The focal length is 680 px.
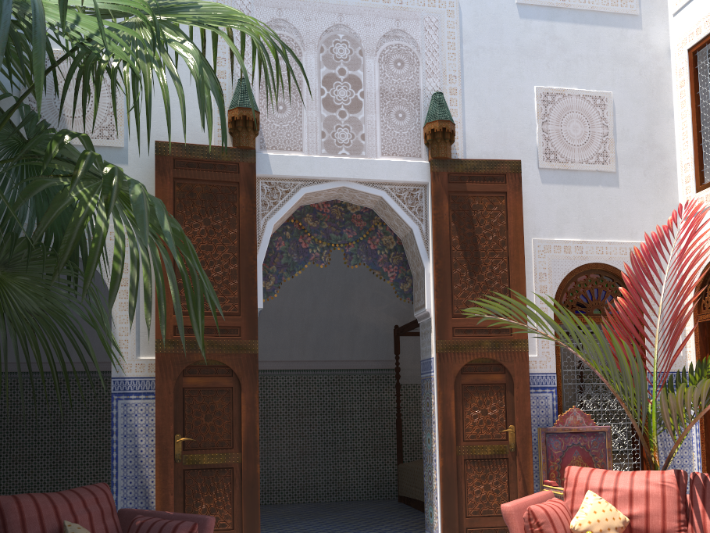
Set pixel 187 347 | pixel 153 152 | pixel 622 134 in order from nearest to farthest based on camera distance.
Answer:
pixel 187 347 → pixel 153 152 → pixel 622 134

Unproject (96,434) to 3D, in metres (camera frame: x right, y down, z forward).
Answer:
(-2.43, 1.56, 6.25)

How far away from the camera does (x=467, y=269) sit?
426cm

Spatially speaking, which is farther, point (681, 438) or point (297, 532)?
point (297, 532)

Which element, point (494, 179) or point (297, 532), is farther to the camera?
point (297, 532)

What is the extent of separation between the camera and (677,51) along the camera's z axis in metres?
4.92

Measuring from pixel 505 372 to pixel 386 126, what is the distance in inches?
67.0

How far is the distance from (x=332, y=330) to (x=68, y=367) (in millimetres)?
2552

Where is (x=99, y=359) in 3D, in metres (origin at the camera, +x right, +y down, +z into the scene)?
(-2.42, 0.88, 6.41)

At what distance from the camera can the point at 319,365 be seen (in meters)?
6.82

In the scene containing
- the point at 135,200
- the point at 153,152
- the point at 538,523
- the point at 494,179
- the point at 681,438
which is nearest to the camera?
the point at 135,200

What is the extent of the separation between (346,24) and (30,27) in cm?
198

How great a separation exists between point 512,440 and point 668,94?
2.65 metres

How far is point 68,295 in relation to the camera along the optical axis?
3.59 metres

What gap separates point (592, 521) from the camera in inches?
114

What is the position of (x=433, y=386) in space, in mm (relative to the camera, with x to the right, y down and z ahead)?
(483, 737, 4170)

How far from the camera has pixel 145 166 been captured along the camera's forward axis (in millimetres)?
4093

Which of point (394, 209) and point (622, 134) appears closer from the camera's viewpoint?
point (394, 209)

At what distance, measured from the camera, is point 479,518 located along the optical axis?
3.95m

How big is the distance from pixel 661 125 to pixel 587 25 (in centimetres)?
84

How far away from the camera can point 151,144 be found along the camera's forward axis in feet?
13.5

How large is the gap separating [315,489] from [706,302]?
3.91m

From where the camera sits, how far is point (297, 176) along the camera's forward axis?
167 inches
